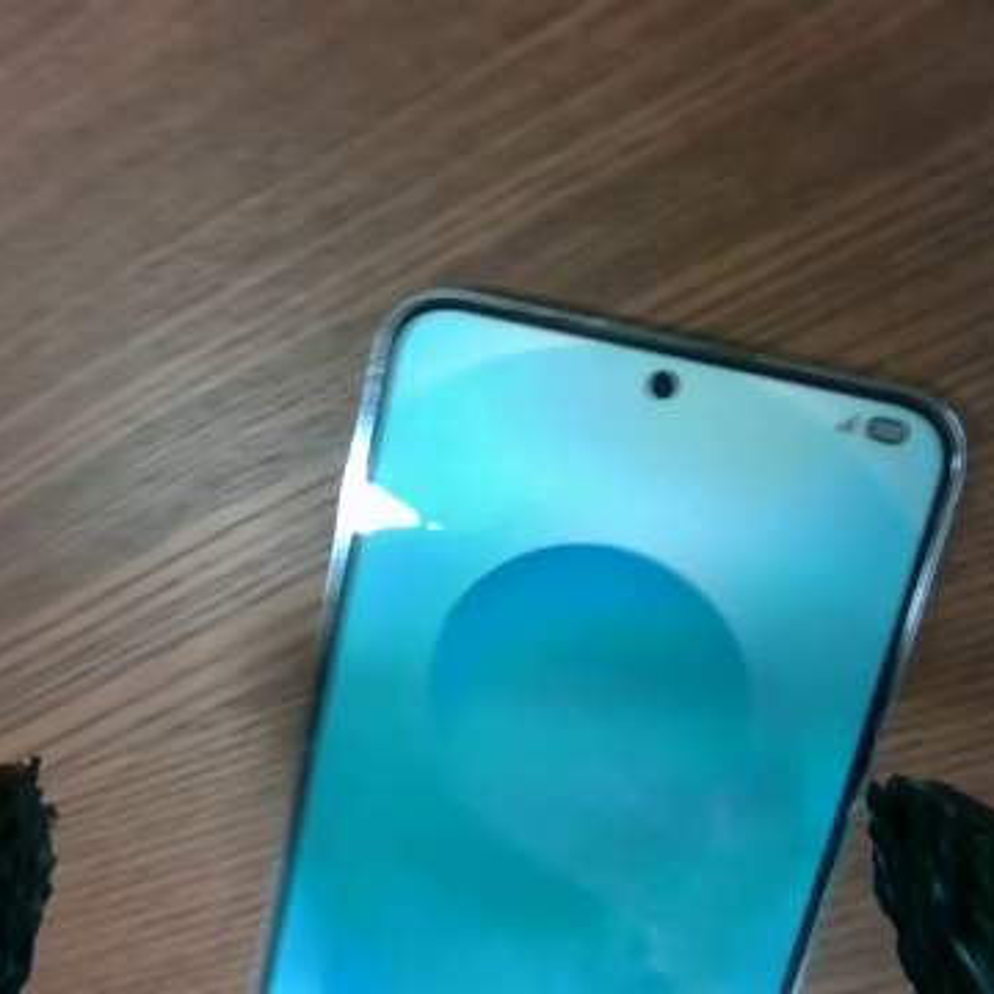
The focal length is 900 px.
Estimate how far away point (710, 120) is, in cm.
11.3
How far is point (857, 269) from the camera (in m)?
0.112
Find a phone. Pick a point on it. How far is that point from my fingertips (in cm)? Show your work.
Where the fingertips would meet: pixel (474, 816), depth ≈ 9.5 cm
Phone: pixel (650, 506), depth ≈ 11.2 cm
Forward = object depth - fingertip depth = 11.2 - 9.5 = 1.7 cm
Right of the fingertips ≈ 2.2 cm
Down from the fingertips ≈ -3.3 cm
Straight-line distance = sqrt(forward^2 + right^2 + down^2) = sqrt(1.7^2 + 2.2^2 + (-3.3)^2) = 4.3 cm
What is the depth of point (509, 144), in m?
0.117
